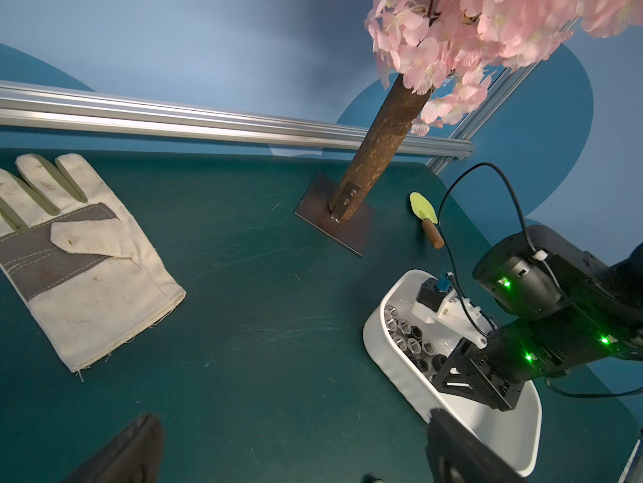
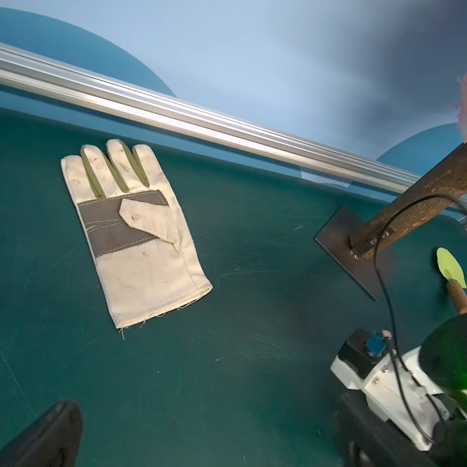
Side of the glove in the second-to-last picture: left.
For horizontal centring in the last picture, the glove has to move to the right.
